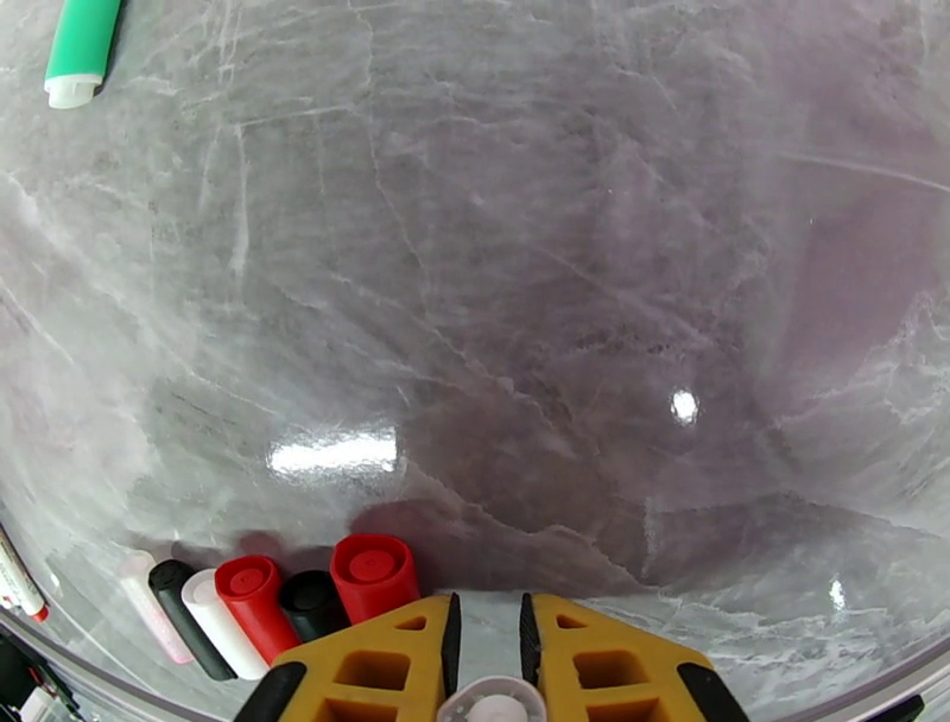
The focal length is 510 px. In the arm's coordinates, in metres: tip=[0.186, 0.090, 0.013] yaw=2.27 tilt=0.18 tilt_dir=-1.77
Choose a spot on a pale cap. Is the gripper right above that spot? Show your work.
Pale cap: at (493, 707)
Going straight down, the gripper lands at: (504, 584)
Error right in the picture: about 0.002 m
Error up in the picture: about 0.013 m (measured in the arm's xy plane; from this camera angle, the point appears below the landing spot)
Picture right, in the arm's axes = (cos(yaw), sin(yaw)) = (cos(2.27), sin(2.27)) = (-0.644, 0.765)
Picture up, in the arm's axes = (-sin(yaw), cos(yaw)) = (-0.765, -0.644)
Move = error right * picture right + error up * picture up = 0.002 * (-0.644, 0.765) + 0.013 * (-0.765, -0.644) = (-0.011, -0.007) m
New position = tip + move = (0.186, 0.090) + (-0.011, -0.007) = (0.175, 0.083) m
Distance to move = sqrt((-0.011)^2 + (-0.007)^2) = 0.013 m
Lined up (within 0.02 m)? 0.013 < 0.02, so yes
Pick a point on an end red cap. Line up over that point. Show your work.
End red cap: at (374, 576)
Going straight down, the gripper lands at: (504, 584)
Error right in the picture: about -0.024 m
Error up in the picture: about 0.009 m
Picture right, in the arm's axes = (cos(yaw), sin(yaw)) = (cos(2.27), sin(2.27)) = (-0.644, 0.765)
Picture up, in the arm's axes = (-sin(yaw), cos(yaw)) = (-0.765, -0.644)
Move = error right * picture right + error up * picture up = -0.024 * (-0.644, 0.765) + 0.009 * (-0.765, -0.644) = (0.009, -0.024) m
New position = tip + move = (0.186, 0.090) + (0.009, -0.024) = (0.195, 0.066) m
Distance to move = sqrt(0.009^2 + (-0.024)^2) = 0.026 m
Lined up before the move (within 0.02 m)? 0.026 >= 0.02, so no
